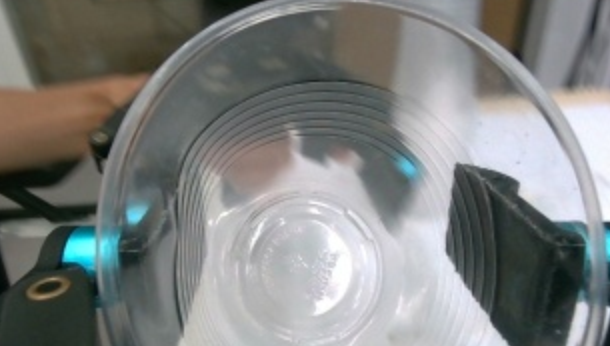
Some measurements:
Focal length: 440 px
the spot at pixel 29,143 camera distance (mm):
369
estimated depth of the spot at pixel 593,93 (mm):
586
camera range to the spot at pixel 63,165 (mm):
395
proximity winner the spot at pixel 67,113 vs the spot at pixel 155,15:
spot at pixel 67,113
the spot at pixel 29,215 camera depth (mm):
1805
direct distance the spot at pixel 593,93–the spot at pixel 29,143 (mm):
660
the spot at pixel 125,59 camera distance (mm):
2199
